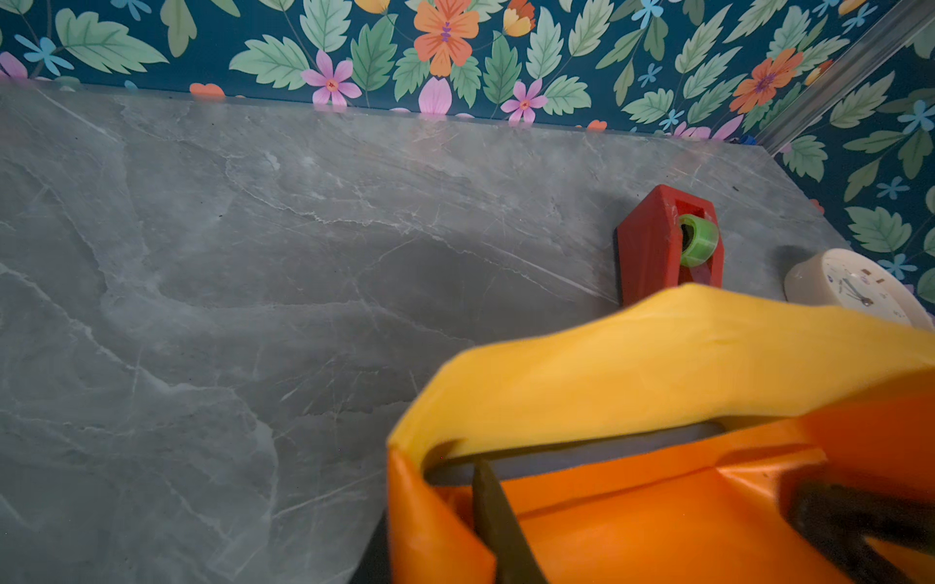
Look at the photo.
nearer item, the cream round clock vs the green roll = green roll
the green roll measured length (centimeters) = 3.8
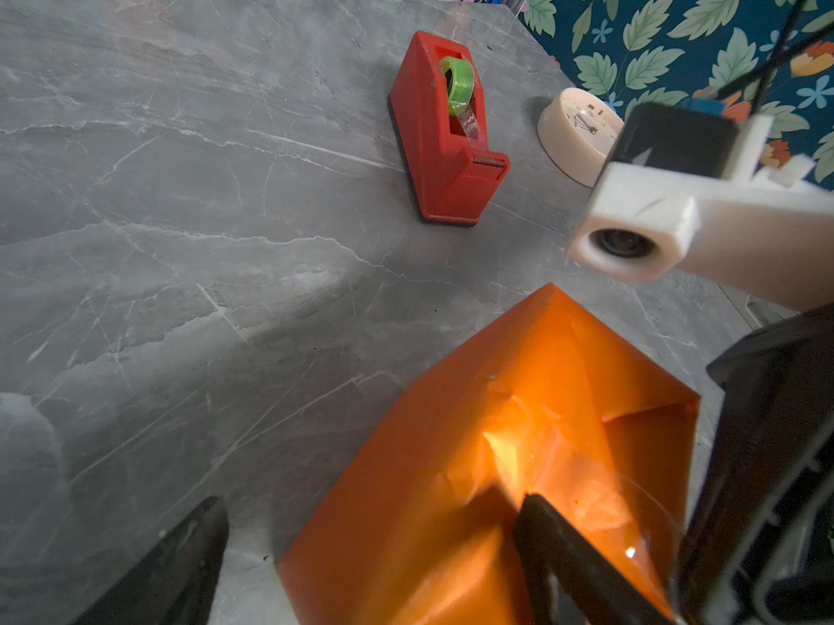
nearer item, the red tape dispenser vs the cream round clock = red tape dispenser
